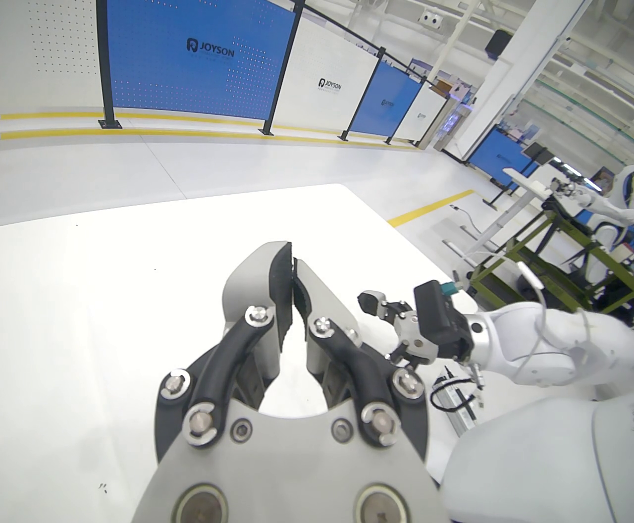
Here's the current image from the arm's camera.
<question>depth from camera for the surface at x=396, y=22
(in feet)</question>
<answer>Looks like 15.6 ft.</answer>
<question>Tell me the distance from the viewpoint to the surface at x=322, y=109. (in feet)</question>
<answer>The depth is 9.5 ft.</answer>
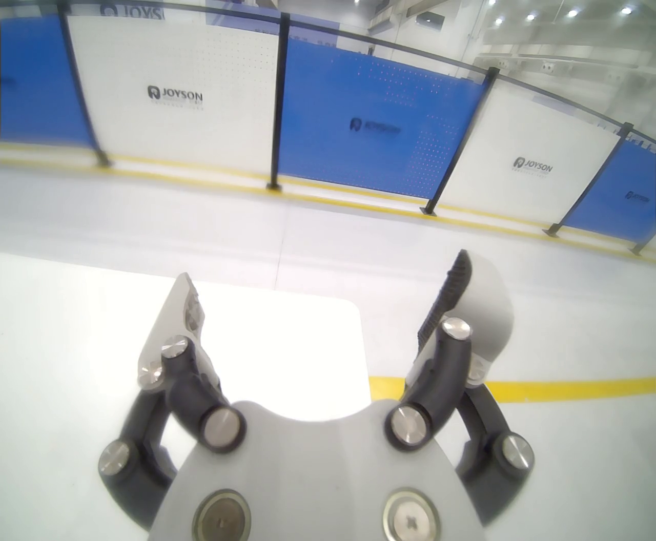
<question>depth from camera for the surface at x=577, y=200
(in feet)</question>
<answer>Looks like 7.5 ft.</answer>
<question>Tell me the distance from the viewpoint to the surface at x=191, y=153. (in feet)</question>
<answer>The depth is 6.4 ft.</answer>
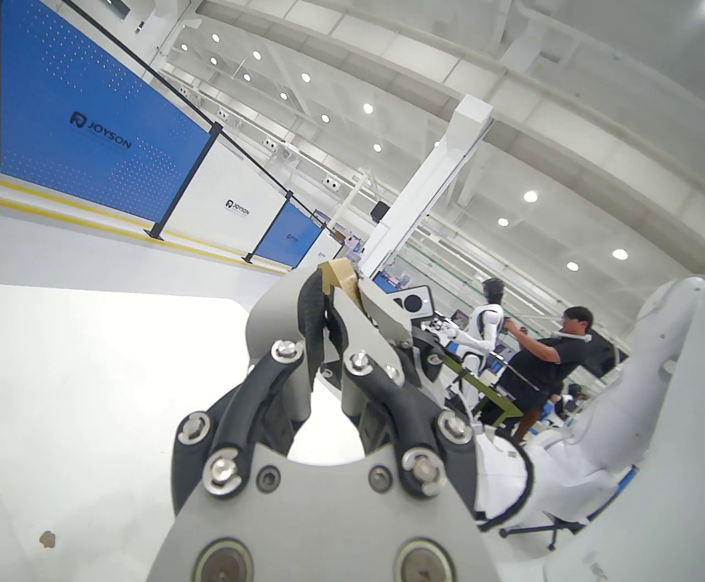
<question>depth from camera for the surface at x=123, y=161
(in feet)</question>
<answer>Looks like 5.9 ft.</answer>
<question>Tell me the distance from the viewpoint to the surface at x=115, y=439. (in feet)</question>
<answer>The depth is 0.9 ft.</answer>
